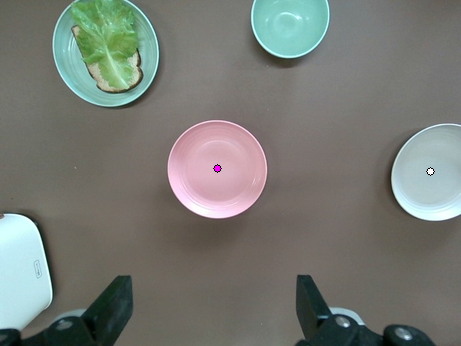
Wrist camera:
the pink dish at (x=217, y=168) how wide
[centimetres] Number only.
20.0
